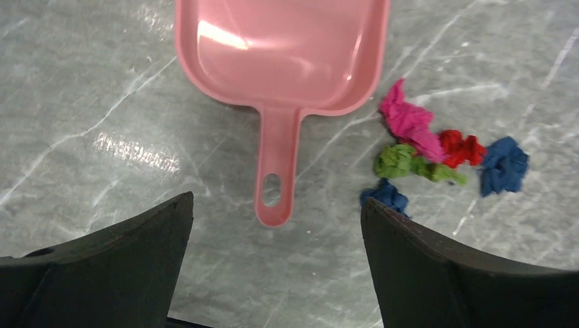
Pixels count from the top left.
**Is it the surface at <200, 278> or the surface at <77, 210> that's closer to the camera?**
surface at <77, 210>

**Can you tell how far the surface at <459, 91> is from the camera (m)?**
0.259

**Find which of the surface at <229, 242> and the surface at <537, 143> lies farther from the camera.**
surface at <537, 143>

**From the viewpoint of this shot, is the surface at <194, 205> under 0.1 m away? Write 1 for yes and 0 for no.**
0

